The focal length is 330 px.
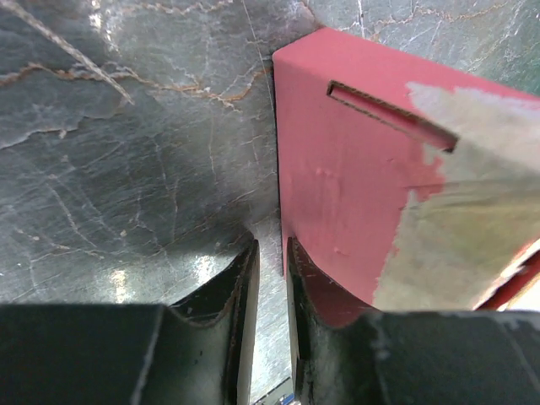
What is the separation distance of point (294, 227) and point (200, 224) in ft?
0.14

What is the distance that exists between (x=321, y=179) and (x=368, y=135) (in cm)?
2.9

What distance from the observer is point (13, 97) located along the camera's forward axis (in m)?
0.06

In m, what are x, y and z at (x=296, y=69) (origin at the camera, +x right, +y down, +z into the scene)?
(0.006, -0.037, 0.090)

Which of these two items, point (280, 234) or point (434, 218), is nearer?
point (434, 218)

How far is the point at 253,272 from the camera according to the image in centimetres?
11.3

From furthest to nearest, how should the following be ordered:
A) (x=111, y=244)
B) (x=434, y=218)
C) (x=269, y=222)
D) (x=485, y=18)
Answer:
(x=485, y=18)
(x=269, y=222)
(x=111, y=244)
(x=434, y=218)

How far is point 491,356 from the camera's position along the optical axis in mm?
31

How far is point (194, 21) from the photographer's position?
7.8 cm

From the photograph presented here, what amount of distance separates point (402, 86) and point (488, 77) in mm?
197

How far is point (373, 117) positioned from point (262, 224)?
79 mm

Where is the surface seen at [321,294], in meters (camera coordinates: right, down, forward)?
(0.012, 0.023, 0.084)

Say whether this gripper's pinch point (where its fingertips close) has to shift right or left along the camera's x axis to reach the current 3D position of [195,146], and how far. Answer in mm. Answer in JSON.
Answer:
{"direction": "left", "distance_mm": 21}

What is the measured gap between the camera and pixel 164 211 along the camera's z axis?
0.10 m

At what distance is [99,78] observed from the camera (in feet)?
0.23

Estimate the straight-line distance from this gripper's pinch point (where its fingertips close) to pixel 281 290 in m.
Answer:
0.06

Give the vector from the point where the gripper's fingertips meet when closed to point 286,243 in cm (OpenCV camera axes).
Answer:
(0.8, -0.1, 0.7)

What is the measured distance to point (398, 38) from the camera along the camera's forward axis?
0.437 feet

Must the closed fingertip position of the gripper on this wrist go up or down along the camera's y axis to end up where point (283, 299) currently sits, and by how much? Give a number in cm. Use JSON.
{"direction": "down", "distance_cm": 4.1}

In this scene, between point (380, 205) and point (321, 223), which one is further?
point (321, 223)

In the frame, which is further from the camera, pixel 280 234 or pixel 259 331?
pixel 259 331

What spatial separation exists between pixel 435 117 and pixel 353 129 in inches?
0.84

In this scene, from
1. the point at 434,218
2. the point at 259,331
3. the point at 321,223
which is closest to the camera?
the point at 434,218

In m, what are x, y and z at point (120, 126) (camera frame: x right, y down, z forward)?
(-0.038, -0.019, 0.080)

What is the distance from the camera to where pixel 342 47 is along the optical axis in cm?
9.3

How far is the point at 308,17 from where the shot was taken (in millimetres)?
98

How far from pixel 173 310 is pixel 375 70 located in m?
0.07
